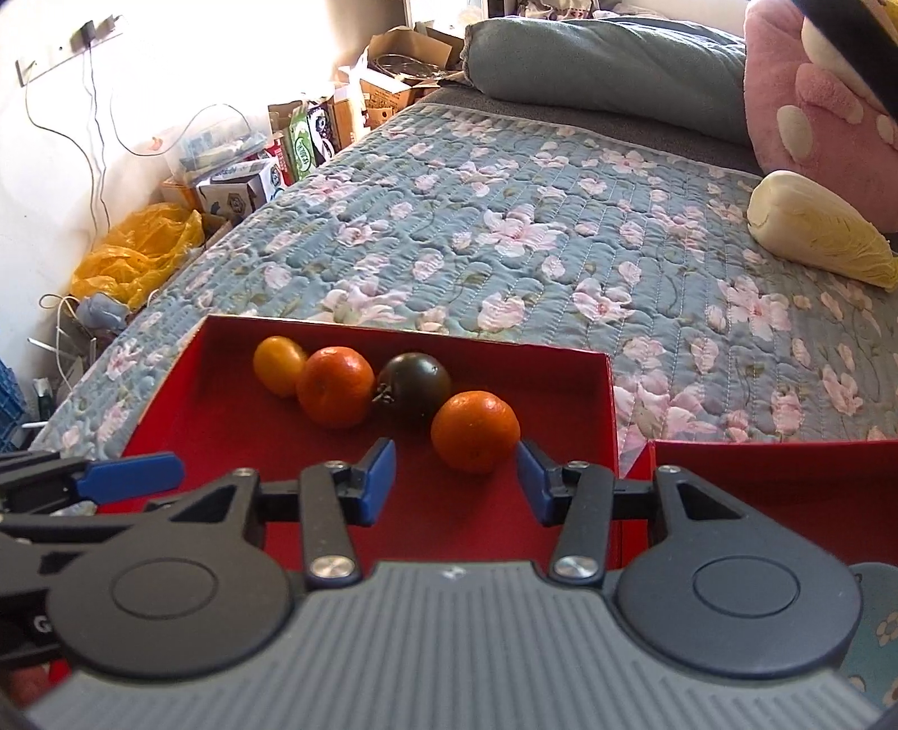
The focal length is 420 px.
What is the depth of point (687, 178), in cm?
39.7
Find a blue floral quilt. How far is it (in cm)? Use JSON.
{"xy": [534, 224], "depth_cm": 33.3}
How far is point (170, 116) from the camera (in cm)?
88.9
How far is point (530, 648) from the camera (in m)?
0.04
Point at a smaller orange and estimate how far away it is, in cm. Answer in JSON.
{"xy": [476, 430], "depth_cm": 17.4}
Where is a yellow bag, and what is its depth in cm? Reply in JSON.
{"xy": [140, 252], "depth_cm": 84.6}
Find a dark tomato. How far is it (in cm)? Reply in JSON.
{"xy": [415, 385], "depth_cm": 19.1}
